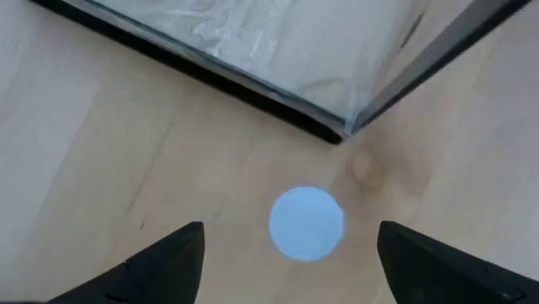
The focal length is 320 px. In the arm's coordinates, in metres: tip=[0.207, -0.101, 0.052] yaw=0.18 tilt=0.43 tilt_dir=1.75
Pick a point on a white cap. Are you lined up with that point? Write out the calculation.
White cap: pixel (306, 223)
Spot straight below the gripper: (288, 238)
Error right in the picture ≈ 0.006 m
Error up in the picture ≈ 0.005 m
Picture right, in the arm's axes = (cos(yaw), sin(yaw)) = (cos(0.18), sin(0.18)) = (0.984, 0.179)
Picture up, in the arm's axes = (-sin(yaw), cos(yaw)) = (-0.179, 0.984)
Move = error right · picture right + error up · picture up = 0.006 · (0.984, 0.179) + 0.005 · (-0.179, 0.984) = (0.005, 0.006) m
New position = tip + move = (0.207, -0.101) + (0.005, 0.006) = (0.212, -0.095) m
Distance to move = √(0.005² + 0.006²) = 0.008 m
Lined up (within 0.02 m)? 0.008 < 0.02, so yes
